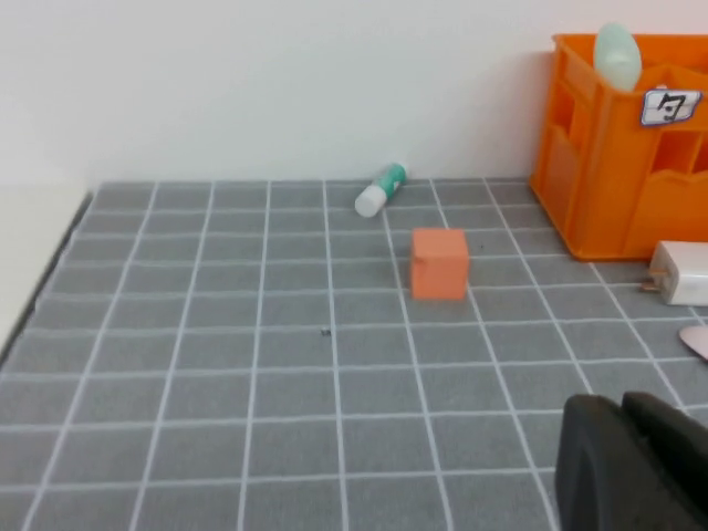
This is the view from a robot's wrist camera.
Prompt: Figure out whether the spot at (x=154, y=21) or the spot at (x=106, y=511) is nearer the camera.
1: the spot at (x=106, y=511)
2: the spot at (x=154, y=21)
Response: 1

Prompt: Figure out whether the spot at (x=20, y=235) or the spot at (x=548, y=319) is nearer the camera.
1: the spot at (x=548, y=319)
2: the spot at (x=20, y=235)
Response: 1

Prompt: How far do you reckon the spot at (x=106, y=511) is from the spot at (x=222, y=205)?
1: 782 millimetres
2: 298 millimetres
3: 184 millimetres
4: 482 millimetres
Response: 2

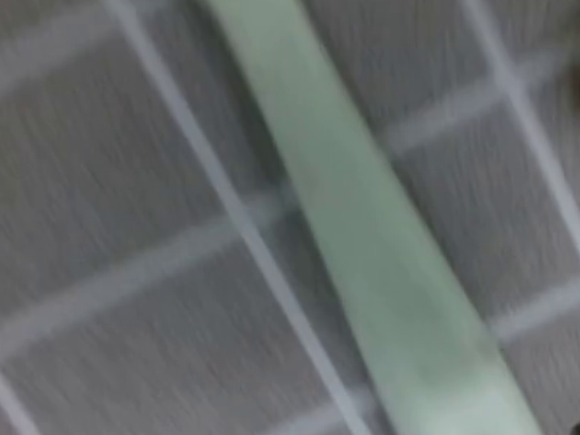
Prompt: How far do you reckon the spot at (x=73, y=152) is from the spot at (x=90, y=322)?
1: 62 millimetres
2: 30 millimetres
Response: 2

